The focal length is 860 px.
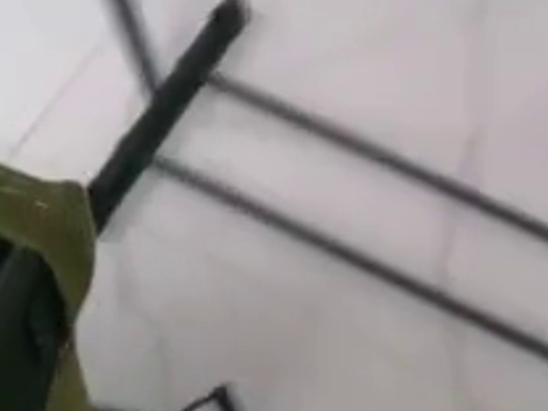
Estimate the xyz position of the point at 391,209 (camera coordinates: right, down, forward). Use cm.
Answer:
(15.3, 0.5, 108.8)

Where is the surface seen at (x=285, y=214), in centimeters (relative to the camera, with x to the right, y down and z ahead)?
(1.8, 1.3, 109.4)

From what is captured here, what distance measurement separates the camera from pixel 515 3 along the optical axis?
1.20 m

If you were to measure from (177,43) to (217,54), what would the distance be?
6.2cm

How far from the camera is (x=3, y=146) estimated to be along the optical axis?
1.16 metres

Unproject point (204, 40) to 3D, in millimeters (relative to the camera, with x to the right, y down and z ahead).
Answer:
(-90, -221, 1177)

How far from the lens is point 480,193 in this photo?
1089mm

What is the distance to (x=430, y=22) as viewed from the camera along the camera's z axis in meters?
1.20

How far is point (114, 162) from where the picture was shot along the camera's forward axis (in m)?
1.11

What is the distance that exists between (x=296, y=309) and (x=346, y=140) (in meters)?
0.24

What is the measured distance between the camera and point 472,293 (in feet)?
3.39

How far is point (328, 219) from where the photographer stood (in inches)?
42.81

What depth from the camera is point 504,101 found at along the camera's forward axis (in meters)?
1.14

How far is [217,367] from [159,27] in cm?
49.3

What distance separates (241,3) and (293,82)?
13.7 centimetres

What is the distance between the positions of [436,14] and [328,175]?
0.29m

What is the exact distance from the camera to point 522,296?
1.03 m
